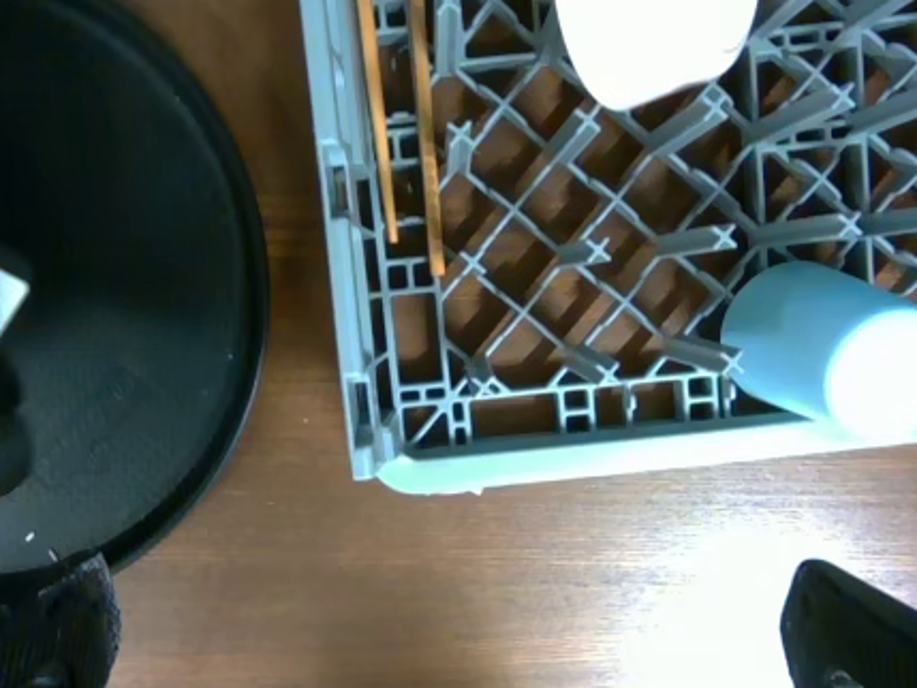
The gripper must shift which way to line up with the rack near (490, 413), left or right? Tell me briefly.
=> Pretty sure it's right.
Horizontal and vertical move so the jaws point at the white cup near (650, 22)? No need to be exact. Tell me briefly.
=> 8 centimeters to the right and 7 centimeters up, roughly.
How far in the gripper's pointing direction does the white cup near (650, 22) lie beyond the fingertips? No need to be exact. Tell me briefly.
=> 24 centimeters in the pointing direction.
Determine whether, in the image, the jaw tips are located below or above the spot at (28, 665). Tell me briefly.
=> In the image, the jaw tips are above the spot at (28, 665).
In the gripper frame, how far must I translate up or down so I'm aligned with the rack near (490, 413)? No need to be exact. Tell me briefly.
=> Move the gripper 13 centimeters down.
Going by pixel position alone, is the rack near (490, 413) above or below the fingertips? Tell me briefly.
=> The rack near (490, 413) appears above the fingertips in the picture.
